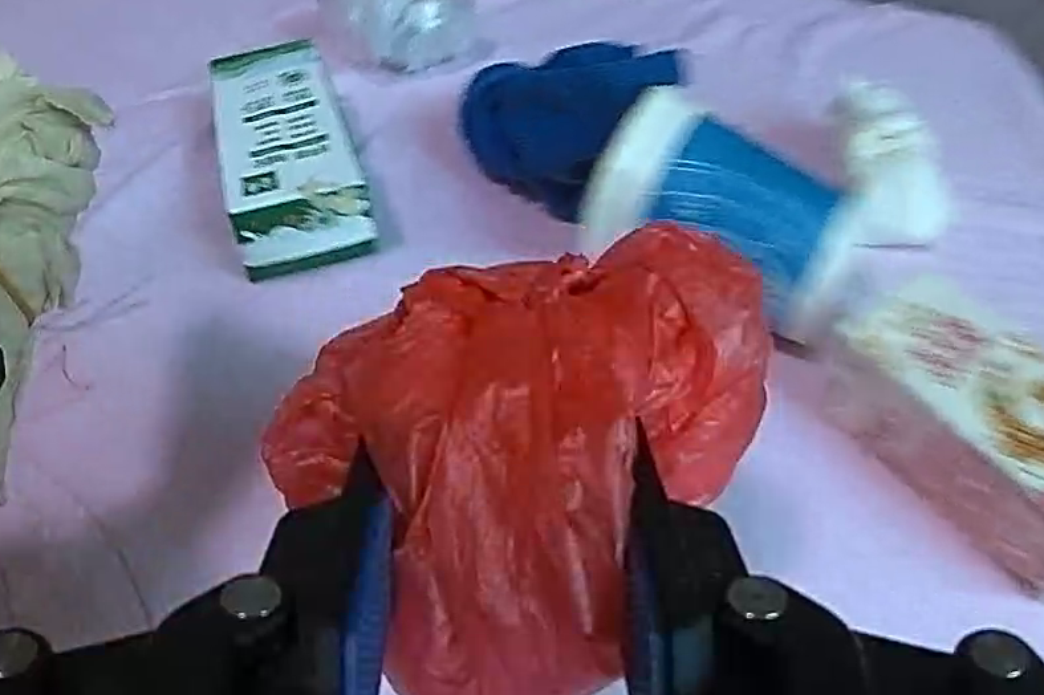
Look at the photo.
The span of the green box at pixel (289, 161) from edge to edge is 56 mm.
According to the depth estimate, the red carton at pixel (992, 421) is 201 mm from the camera.
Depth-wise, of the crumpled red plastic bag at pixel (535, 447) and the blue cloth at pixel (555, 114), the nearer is the crumpled red plastic bag.
